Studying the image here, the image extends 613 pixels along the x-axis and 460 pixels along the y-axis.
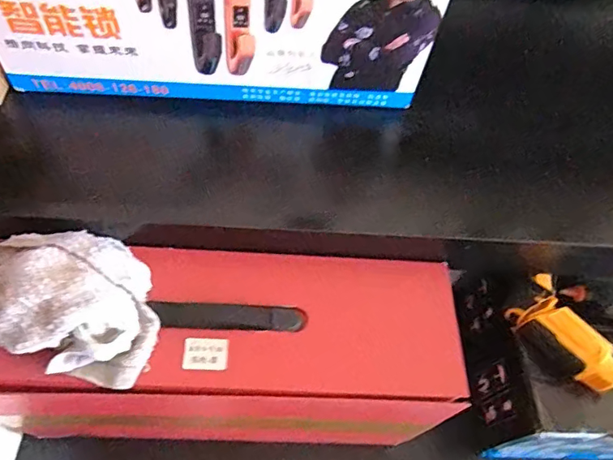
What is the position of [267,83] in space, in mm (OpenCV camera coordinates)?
(-46, -172, 581)

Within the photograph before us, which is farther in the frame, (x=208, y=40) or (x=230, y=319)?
(x=208, y=40)

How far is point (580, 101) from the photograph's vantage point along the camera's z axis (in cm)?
71.8

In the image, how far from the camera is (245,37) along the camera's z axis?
0.527 metres

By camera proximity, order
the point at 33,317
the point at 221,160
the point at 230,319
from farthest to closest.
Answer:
the point at 221,160
the point at 230,319
the point at 33,317

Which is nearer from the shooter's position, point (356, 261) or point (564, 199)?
point (356, 261)

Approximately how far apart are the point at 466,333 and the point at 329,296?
31.0cm

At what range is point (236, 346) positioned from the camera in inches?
18.02

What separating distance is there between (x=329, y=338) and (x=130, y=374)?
18.9cm

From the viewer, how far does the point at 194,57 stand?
546mm

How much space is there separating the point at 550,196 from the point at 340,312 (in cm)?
42.0

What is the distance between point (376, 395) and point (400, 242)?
163mm

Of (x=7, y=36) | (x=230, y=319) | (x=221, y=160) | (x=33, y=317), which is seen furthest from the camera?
(x=221, y=160)

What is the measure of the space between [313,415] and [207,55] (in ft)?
1.327

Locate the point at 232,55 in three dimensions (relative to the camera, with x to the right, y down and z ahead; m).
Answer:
(-0.083, -0.193, 0.544)

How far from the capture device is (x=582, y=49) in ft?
2.430

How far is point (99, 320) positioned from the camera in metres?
0.413

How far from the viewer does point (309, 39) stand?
531 millimetres

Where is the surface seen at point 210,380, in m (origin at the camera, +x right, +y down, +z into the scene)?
(-0.089, 0.140, 0.439)

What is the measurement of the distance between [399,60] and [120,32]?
1.005ft

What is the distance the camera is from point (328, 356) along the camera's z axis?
1.520 feet

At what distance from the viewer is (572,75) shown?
729 millimetres

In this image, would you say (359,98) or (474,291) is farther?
(474,291)
